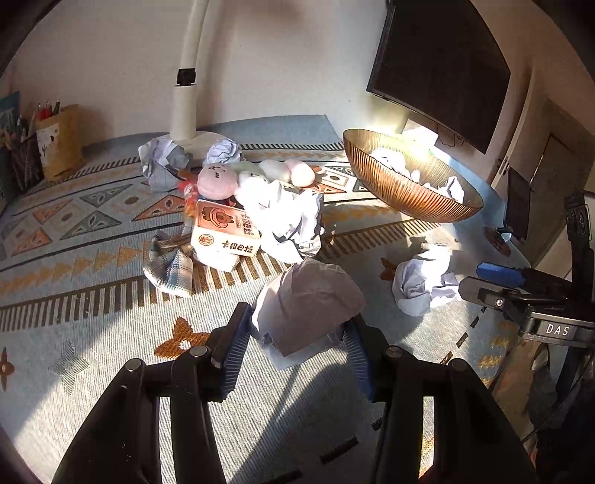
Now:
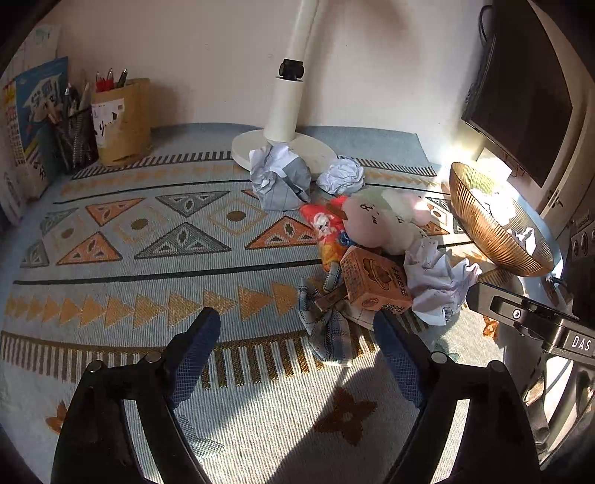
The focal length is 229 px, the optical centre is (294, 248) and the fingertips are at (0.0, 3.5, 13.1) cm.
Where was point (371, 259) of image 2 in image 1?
[215, 207]
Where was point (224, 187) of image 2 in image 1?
[129, 182]
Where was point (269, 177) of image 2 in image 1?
[146, 163]
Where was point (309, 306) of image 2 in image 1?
[157, 247]
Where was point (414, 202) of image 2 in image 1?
[292, 165]
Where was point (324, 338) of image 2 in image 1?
[165, 272]
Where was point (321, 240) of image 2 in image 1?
[185, 204]
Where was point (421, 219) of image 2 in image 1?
[301, 179]
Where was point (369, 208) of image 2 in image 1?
[217, 168]
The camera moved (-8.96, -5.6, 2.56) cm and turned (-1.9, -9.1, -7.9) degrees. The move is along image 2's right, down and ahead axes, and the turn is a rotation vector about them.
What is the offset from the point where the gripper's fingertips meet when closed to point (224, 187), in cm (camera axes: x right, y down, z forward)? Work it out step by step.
In image 1: (129, 182)
Lens distortion: too large to triangulate
Depth by eye ≈ 24.2 cm
Right of the camera ≈ -8.0 cm
Down from the camera ≈ -6.8 cm
Offset = (right, down, depth) - fingertips = (-8.0, -6.8, 24.2) - (0.0, 3.5, 13.1) = (-8.0, -10.3, 11.1) cm
Between the fingers? no
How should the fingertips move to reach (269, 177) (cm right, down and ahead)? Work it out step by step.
In image 1: (146, 163)
Lens distortion: too large to triangulate
Depth by eye ≈ 19.2 cm
Right of the camera ≈ -2.2 cm
Down from the camera ≈ -6.2 cm
Offset = (right, down, depth) - fingertips = (-2.2, -6.2, 19.2) - (0.0, 3.5, 13.1) = (-2.2, -9.7, 6.1) cm
Between the fingers? no
